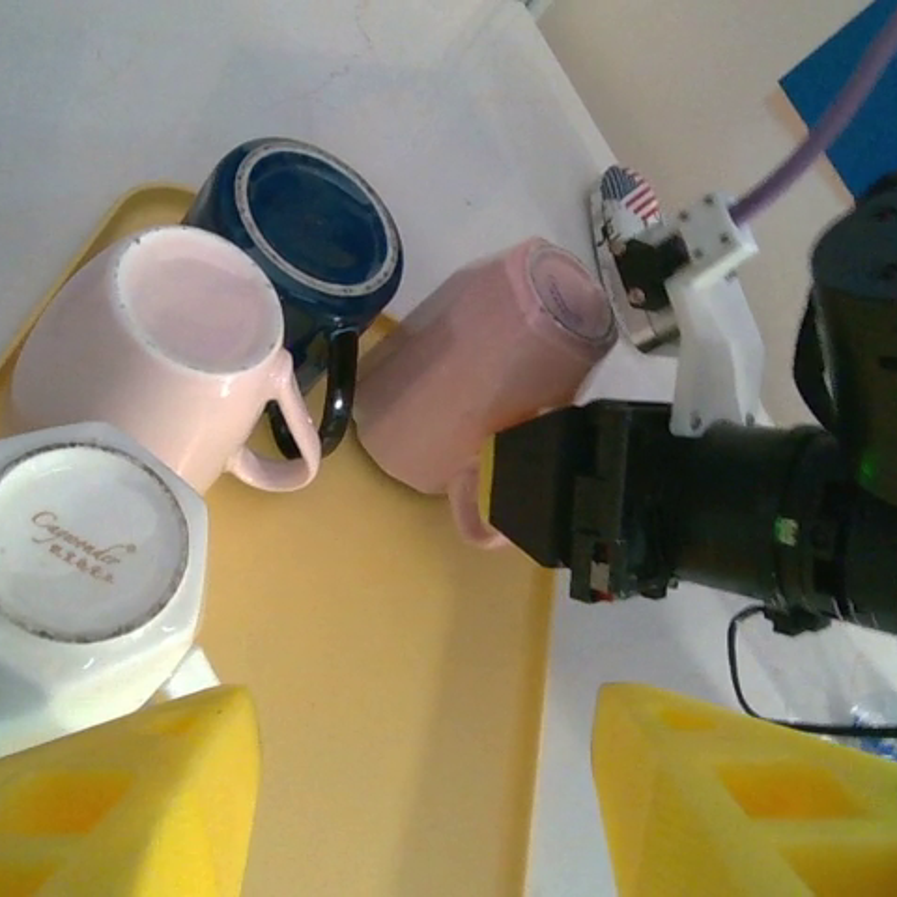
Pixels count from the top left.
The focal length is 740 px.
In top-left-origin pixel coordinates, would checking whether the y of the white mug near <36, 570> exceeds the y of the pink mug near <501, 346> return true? Yes.
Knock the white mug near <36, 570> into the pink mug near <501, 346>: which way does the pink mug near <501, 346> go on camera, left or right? Right.
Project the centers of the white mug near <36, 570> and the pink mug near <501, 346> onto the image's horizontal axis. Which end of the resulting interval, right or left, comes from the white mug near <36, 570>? Left.
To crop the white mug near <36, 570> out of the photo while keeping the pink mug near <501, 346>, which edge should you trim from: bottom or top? Bottom.
